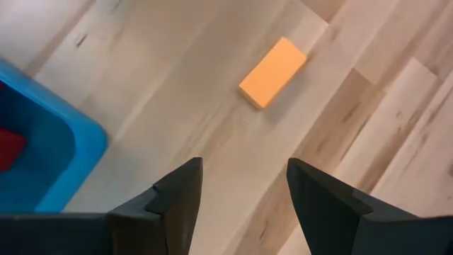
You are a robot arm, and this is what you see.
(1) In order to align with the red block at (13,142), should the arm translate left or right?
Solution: left
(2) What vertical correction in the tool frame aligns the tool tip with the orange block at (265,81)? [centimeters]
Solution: up 2.7 cm
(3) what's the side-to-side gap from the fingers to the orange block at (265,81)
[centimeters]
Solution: right 2.1 cm
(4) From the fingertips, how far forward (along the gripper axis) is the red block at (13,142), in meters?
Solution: 0.064 m
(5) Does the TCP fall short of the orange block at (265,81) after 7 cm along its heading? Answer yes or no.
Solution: yes
